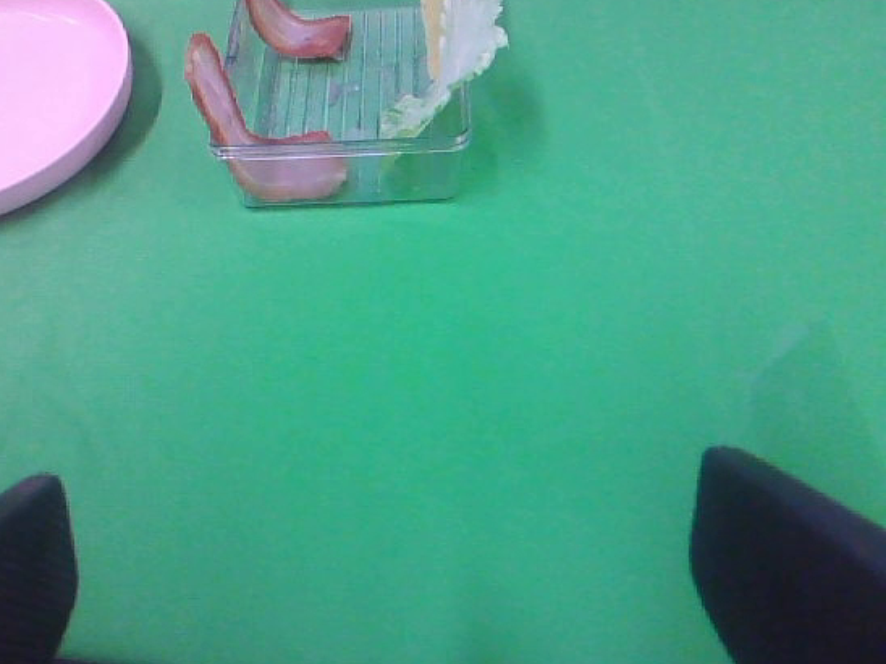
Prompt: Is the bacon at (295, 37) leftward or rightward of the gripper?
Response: left

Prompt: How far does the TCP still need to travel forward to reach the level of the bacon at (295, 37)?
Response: 0.431 meters

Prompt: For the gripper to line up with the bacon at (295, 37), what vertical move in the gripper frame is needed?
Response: up: 0.049 meters

